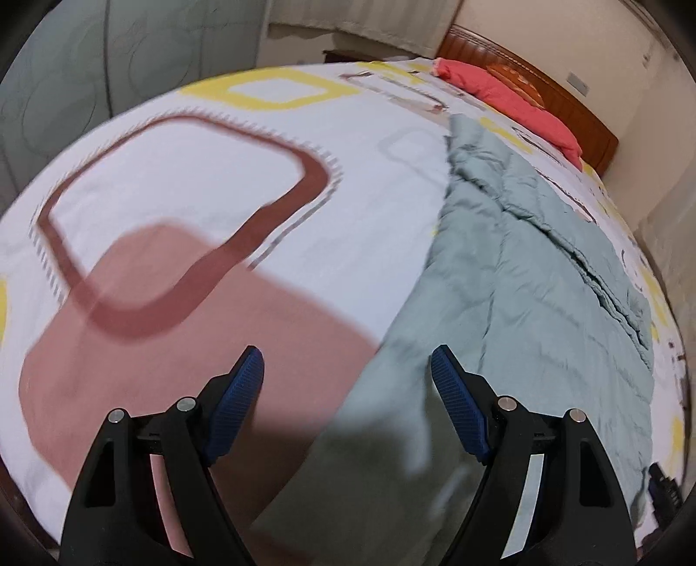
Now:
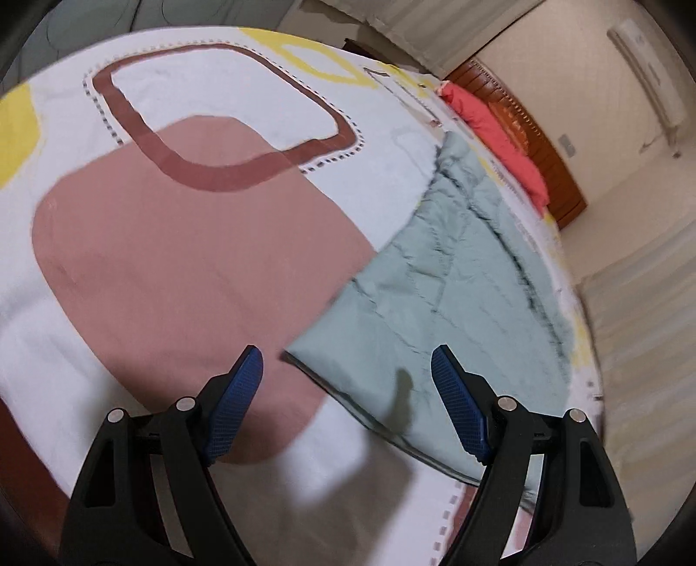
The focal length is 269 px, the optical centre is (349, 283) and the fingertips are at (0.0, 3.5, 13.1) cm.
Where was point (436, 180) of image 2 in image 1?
[452, 189]
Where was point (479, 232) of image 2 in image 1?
[522, 241]
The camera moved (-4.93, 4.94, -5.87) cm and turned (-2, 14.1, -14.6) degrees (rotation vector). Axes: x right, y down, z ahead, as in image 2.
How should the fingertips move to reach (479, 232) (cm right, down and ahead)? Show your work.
Match in image 1: (522, 241)
Lens distortion: too large to triangulate
Depth by eye ≈ 29.3 cm
Right of the camera ≈ 15.6 cm
Down from the camera ≈ -6.1 cm
From the fingertips = (right, down, depth) − fingertips = (15.6, -6.1, 29.3) − (0.0, 3.5, 13.1) = (15.6, -9.6, 16.2) cm
Is that point where the fingertips would close? no
